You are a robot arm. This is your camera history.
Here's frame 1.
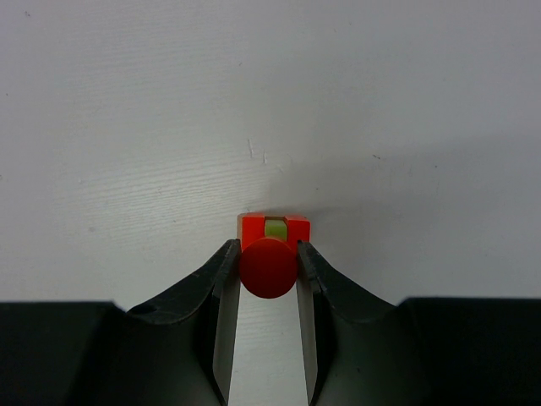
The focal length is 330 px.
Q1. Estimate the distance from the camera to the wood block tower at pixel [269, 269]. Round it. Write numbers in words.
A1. Thirteen centimetres

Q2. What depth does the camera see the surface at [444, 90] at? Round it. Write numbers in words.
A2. Twenty-six centimetres

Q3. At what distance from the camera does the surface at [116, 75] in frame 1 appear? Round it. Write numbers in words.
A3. Twenty-six centimetres

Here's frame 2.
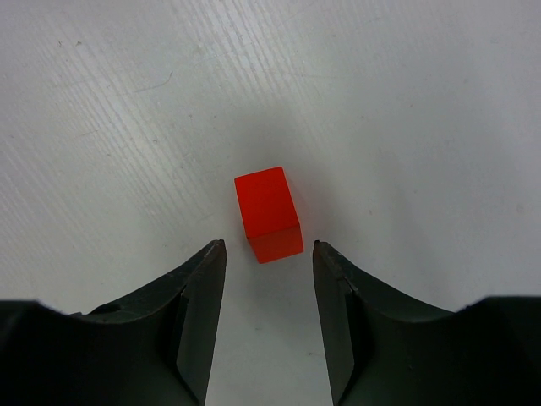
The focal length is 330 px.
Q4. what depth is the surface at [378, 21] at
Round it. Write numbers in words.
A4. Fifteen centimetres

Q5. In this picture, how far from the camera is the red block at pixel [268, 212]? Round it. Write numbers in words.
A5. Fifteen centimetres

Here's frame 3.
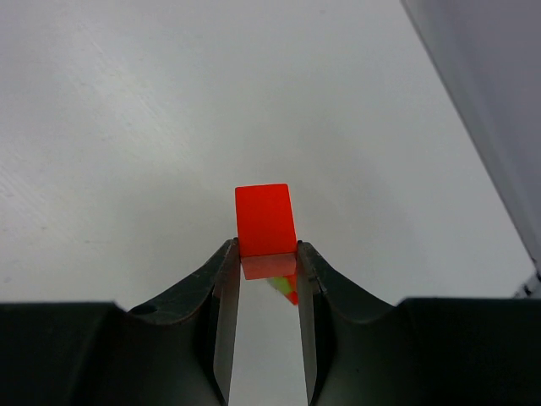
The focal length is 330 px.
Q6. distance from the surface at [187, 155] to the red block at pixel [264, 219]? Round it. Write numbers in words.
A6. Eighteen centimetres

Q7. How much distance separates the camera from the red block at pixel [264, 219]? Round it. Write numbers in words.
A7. Fifteen centimetres

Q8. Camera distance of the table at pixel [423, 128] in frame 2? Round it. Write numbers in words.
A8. Seventeen centimetres

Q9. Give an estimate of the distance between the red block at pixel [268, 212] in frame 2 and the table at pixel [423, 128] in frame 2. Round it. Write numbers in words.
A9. Nine centimetres

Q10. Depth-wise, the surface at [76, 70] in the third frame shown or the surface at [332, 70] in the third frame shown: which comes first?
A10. The surface at [76, 70] in the third frame shown

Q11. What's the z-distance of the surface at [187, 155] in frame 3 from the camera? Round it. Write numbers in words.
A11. Thirty-one centimetres

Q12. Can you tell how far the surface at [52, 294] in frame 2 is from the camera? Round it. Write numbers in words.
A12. Eighteen centimetres

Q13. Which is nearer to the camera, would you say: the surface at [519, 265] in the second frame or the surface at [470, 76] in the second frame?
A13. The surface at [470, 76] in the second frame

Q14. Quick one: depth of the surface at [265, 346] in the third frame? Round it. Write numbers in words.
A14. Thirty-four centimetres

